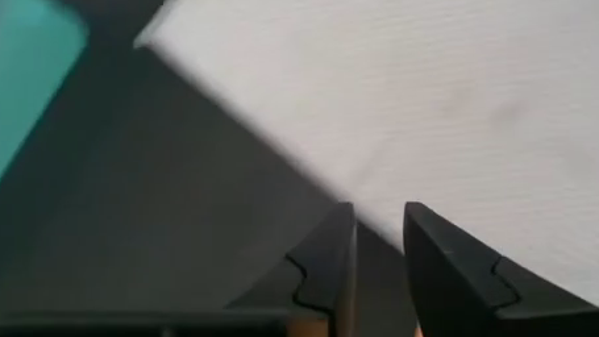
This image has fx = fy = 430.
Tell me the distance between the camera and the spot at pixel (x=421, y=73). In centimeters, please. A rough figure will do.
25

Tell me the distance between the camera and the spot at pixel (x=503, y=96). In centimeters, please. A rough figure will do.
24

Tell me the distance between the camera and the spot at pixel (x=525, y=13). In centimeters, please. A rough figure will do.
24

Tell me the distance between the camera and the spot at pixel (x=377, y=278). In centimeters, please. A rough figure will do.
26

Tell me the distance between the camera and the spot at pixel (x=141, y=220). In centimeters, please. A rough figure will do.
30

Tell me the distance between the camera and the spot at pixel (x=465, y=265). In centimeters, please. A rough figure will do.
7

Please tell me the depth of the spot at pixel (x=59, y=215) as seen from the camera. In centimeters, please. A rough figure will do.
31

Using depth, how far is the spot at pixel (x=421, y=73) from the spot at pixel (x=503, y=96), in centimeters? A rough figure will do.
5

